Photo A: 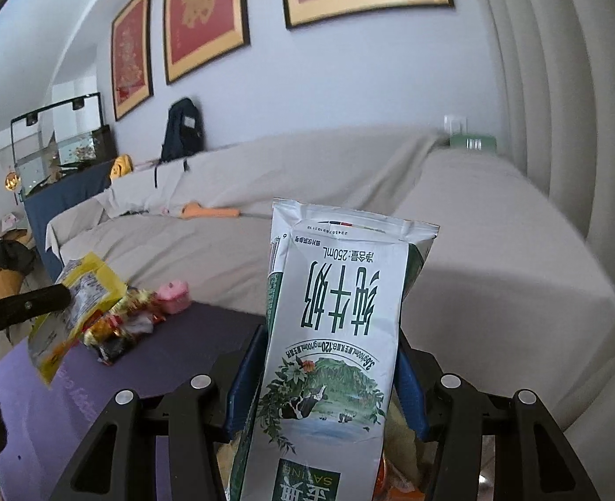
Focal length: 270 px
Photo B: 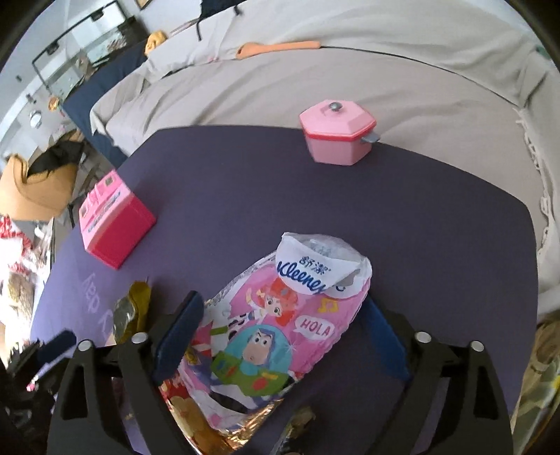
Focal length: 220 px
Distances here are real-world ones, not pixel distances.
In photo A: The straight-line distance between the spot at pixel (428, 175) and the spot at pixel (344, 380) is 50 cm.
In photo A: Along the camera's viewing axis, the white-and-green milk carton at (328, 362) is 9 cm out.
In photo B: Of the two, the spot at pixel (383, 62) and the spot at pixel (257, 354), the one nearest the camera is the spot at pixel (257, 354).
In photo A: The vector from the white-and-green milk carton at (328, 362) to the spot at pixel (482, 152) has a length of 78 cm.
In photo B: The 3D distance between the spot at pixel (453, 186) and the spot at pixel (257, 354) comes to 19 cm.
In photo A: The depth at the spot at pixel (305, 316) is 10 cm.
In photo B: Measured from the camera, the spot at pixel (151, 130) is 57 cm away.
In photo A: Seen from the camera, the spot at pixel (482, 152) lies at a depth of 61 cm.
